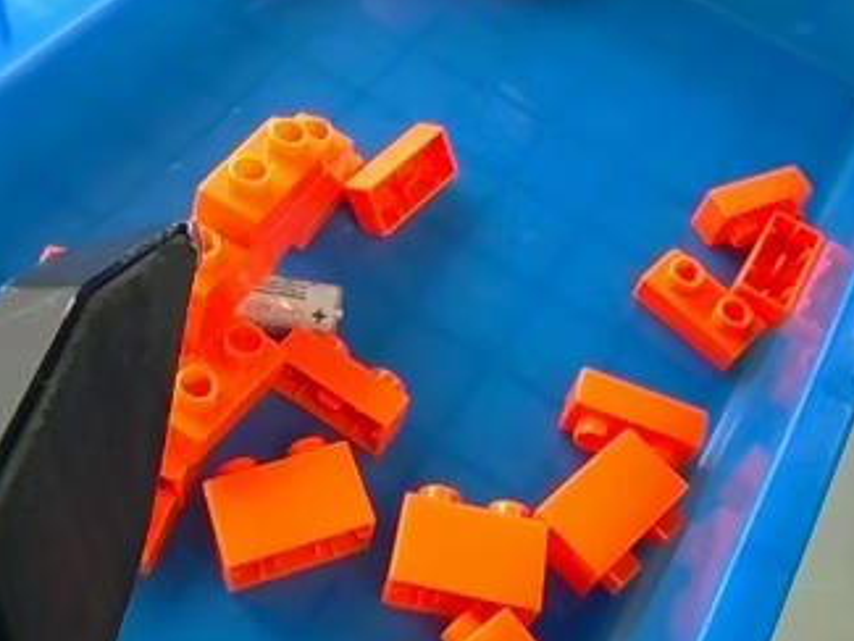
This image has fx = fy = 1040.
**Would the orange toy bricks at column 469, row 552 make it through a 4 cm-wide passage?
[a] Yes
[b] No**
a

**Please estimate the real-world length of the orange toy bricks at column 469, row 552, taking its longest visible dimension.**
2.9 cm

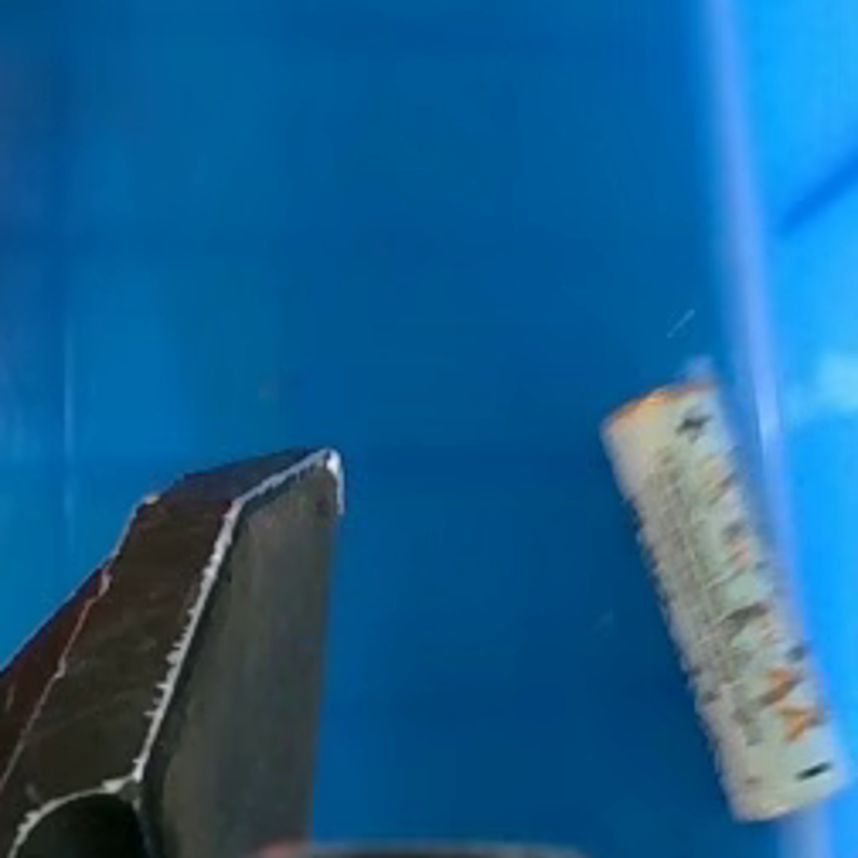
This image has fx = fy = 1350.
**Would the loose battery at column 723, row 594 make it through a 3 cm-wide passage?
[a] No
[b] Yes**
b

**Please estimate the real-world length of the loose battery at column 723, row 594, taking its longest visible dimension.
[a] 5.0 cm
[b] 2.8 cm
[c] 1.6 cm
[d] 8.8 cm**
a

